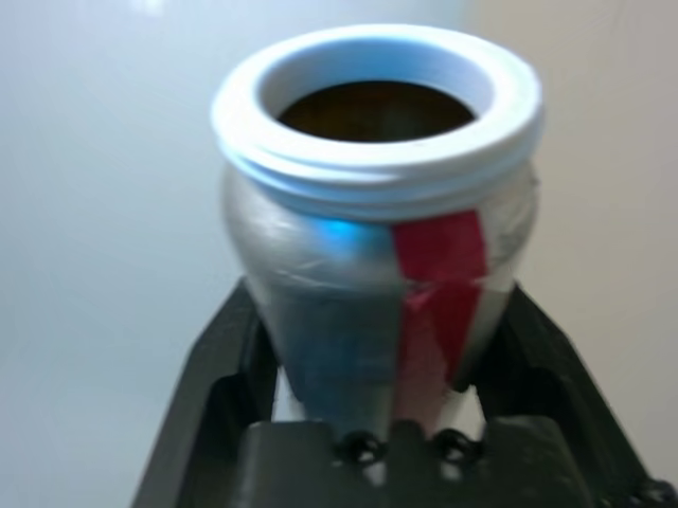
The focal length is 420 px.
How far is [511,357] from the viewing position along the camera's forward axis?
0.268ft

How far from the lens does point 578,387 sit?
7.2cm

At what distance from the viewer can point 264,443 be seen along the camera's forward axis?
2.44 inches

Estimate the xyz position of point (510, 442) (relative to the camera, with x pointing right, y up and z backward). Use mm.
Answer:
(25, -27, -60)

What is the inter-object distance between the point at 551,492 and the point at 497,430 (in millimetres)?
10

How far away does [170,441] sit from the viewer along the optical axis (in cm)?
6.7

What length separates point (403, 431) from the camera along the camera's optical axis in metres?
0.062

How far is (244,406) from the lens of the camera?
0.270 feet

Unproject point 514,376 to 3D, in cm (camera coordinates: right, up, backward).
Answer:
(3.4, -2.3, -8.0)

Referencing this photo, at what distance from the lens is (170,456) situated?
0.214ft

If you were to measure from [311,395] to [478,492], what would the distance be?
42mm

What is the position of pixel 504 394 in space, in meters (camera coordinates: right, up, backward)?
(0.033, -0.028, -0.084)

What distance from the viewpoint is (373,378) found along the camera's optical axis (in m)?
0.078

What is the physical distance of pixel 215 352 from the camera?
0.268 ft

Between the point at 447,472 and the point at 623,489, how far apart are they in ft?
0.085
